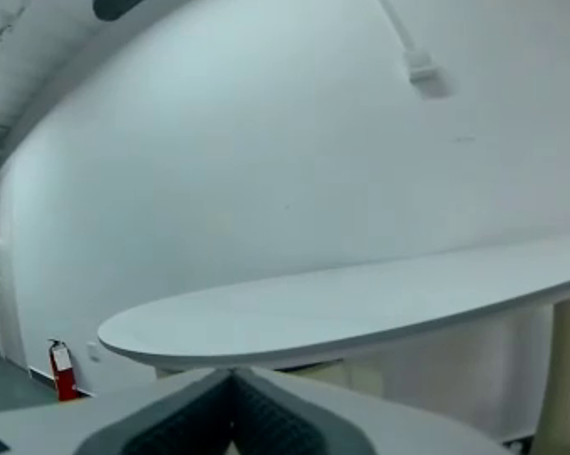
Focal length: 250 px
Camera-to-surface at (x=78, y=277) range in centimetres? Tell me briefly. 111.2 cm or so.
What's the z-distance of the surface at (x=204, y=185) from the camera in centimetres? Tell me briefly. Roughly 91.9 cm from the viewpoint.
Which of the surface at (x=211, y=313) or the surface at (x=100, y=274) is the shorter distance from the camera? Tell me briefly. Closer: the surface at (x=211, y=313)
